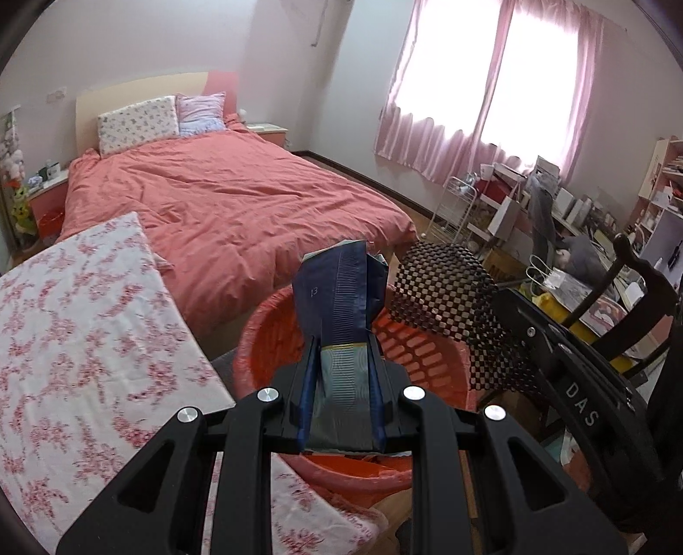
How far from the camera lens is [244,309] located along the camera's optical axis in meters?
0.702

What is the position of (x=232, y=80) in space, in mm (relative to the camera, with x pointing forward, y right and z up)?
(1822, -1004, 1814)

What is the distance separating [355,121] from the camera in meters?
2.537

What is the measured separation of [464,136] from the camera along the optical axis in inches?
72.68

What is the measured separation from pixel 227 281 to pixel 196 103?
1974mm

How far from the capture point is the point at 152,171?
1116mm

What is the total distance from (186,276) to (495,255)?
175.3 cm

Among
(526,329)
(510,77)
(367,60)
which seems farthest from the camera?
(367,60)

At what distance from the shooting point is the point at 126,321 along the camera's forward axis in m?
0.225

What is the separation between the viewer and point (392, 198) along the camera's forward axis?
2616 mm

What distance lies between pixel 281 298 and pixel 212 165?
132.0cm

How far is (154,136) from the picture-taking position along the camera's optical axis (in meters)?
1.435

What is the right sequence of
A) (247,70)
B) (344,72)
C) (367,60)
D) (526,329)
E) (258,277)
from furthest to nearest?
(344,72), (367,60), (247,70), (258,277), (526,329)

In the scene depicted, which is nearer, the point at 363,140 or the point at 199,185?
the point at 199,185

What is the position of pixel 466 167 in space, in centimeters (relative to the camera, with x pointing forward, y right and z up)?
(191.8, 103.6, 91.8)

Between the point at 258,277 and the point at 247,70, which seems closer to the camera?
the point at 258,277

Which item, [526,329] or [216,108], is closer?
[526,329]

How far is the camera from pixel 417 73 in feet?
6.112

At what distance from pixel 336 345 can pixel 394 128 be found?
8.698ft

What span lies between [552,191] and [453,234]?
964mm

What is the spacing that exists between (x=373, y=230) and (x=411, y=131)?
1.684 meters

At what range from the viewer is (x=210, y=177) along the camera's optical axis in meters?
1.149

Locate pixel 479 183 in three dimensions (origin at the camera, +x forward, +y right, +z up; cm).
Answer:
(163.6, 98.0, 66.4)
